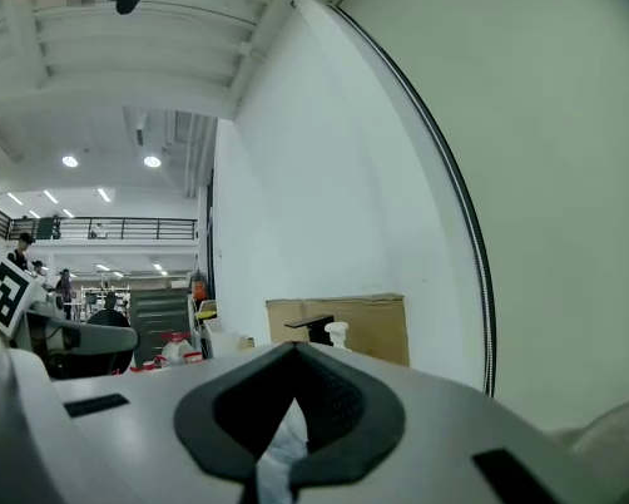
> Compute the depth of the white bottle at (336, 336) in camera coordinates. (in m) A rough figure will do.
Approx. 0.28m.
> Compute the depth of the spot at pixel (163, 344) in camera coordinates. (in m) A rough figure will do.
Approx. 1.09m.
> Compute the depth of the spot at pixel (435, 282) in camera coordinates. (in m) A rough figure will do.
Approx. 0.27m.
> Compute the depth of the spot at pixel (338, 206) in camera coordinates. (in m) A rough figure will do.
Approx. 0.48m.
> Compute the depth of the spot at pixel (148, 319) in camera coordinates. (in m) A rough figure will do.
Approx. 1.08m.
> Compute the depth of the spot at pixel (197, 285) in camera coordinates. (in m) A rough figure will do.
Approx. 3.74m.
